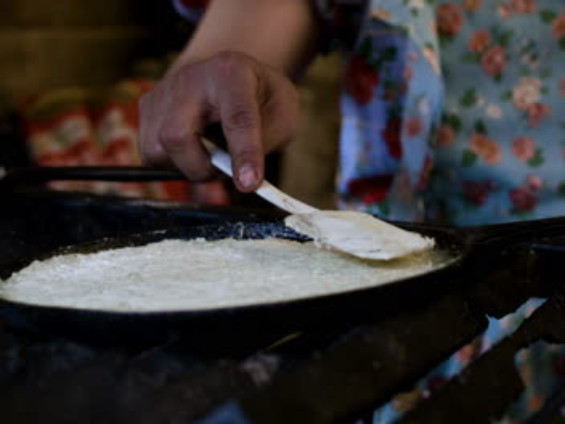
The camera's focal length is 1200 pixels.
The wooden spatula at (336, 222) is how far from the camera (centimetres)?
66.8cm
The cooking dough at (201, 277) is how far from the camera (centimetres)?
62.9cm
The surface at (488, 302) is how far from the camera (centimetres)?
62.0cm
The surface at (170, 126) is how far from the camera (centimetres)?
80.2cm
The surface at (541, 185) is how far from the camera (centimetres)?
94.4cm
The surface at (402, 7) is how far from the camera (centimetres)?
93.3cm
